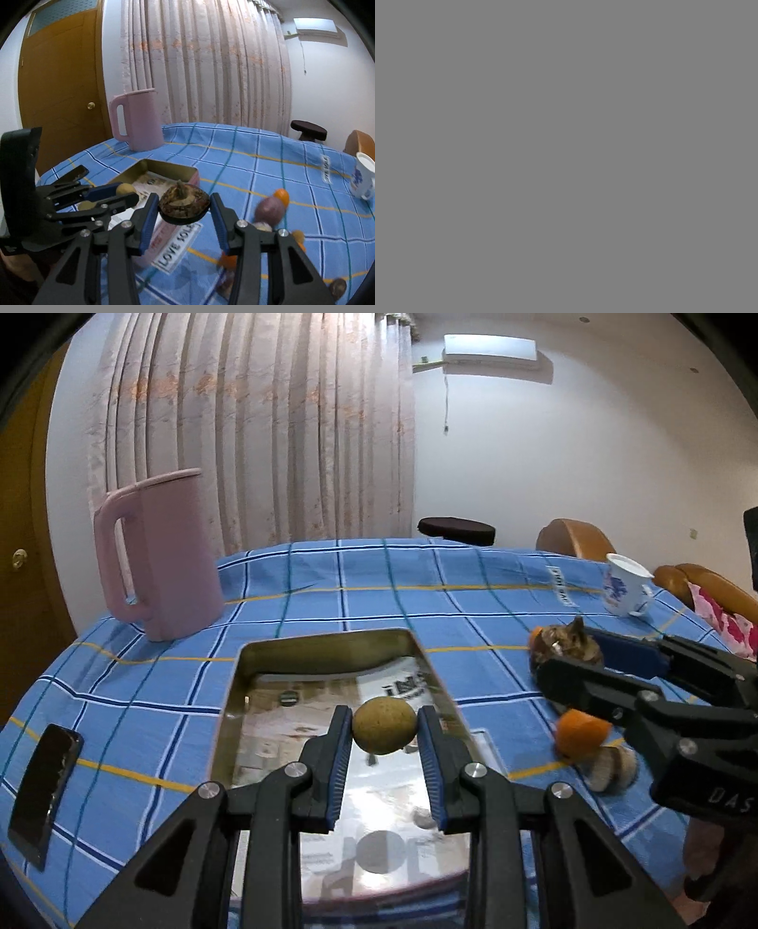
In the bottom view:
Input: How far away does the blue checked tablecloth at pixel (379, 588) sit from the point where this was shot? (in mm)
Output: Roughly 429 millimetres from the viewpoint.
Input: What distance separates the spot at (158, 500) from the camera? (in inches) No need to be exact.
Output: Roughly 9 inches.
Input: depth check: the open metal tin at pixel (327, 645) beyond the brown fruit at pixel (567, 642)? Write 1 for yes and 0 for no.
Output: 1
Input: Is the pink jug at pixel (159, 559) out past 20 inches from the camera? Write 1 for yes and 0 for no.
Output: 0
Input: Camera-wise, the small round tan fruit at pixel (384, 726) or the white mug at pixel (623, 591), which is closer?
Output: Pretty sure it's the small round tan fruit.
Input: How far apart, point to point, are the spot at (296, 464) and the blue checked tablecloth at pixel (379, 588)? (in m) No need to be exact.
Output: 1.17 metres or so.
